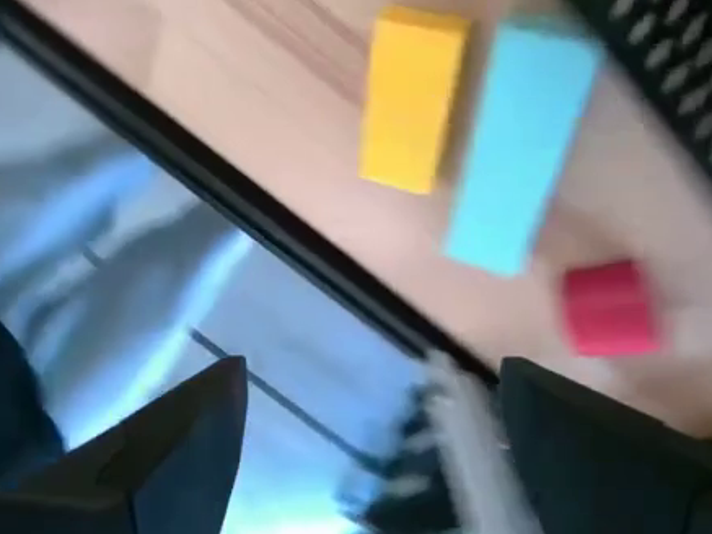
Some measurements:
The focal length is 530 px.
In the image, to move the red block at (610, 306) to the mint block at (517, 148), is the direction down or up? Up
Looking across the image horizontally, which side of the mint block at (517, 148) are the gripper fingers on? Left
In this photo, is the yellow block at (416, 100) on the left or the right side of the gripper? Right
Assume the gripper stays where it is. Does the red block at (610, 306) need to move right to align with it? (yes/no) No
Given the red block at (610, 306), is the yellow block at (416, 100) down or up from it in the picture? Up
